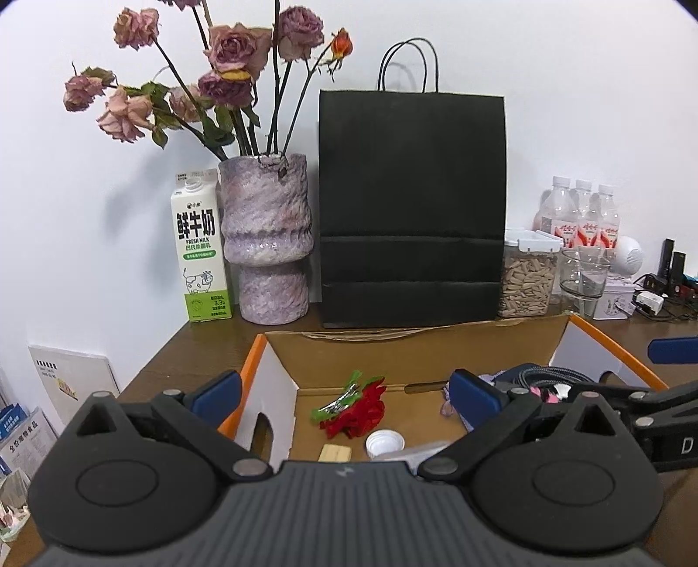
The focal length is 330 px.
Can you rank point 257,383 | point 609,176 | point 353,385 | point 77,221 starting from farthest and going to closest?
1. point 77,221
2. point 609,176
3. point 353,385
4. point 257,383

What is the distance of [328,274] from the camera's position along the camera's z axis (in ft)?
1.448

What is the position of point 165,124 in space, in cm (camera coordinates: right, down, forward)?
(-23.3, -21.5, 33.2)

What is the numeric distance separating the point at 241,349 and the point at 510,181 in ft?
1.674

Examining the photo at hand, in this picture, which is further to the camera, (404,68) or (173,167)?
(173,167)

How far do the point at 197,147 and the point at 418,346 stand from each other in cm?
48.8

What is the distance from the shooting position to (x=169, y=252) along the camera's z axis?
0.556 metres

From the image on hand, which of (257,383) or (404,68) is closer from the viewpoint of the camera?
(257,383)

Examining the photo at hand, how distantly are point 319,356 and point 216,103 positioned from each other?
0.978 feet

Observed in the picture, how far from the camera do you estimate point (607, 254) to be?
477 mm

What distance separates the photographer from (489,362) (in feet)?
1.026

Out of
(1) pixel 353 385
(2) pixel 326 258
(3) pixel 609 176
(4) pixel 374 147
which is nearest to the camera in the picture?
(1) pixel 353 385

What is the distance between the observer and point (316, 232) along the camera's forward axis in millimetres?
485

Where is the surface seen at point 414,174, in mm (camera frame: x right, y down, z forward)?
(88, -153, 398)

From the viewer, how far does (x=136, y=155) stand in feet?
1.615

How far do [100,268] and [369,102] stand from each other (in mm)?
639

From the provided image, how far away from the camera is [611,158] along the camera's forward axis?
0.457 metres

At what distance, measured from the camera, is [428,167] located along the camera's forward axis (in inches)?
15.51

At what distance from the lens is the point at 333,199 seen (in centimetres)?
41.1

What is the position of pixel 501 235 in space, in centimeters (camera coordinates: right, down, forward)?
(21.3, -7.8, 41.1)

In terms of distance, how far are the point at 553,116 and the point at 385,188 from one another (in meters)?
0.380

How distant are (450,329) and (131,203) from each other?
60.6 cm

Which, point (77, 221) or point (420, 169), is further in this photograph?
point (77, 221)
